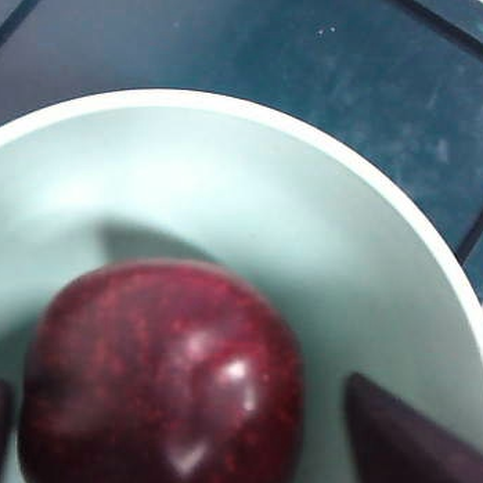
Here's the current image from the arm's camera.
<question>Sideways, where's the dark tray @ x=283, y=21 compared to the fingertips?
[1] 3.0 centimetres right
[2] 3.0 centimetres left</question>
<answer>1</answer>
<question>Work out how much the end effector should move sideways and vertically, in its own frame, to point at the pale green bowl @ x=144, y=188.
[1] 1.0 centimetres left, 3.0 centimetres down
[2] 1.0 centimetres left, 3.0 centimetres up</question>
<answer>2</answer>
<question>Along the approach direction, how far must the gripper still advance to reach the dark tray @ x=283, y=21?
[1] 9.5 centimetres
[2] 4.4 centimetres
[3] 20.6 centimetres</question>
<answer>1</answer>
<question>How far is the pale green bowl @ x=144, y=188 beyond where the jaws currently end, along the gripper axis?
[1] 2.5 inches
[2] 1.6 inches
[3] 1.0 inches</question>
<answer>2</answer>
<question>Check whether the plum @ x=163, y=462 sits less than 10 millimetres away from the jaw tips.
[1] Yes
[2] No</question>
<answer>2</answer>
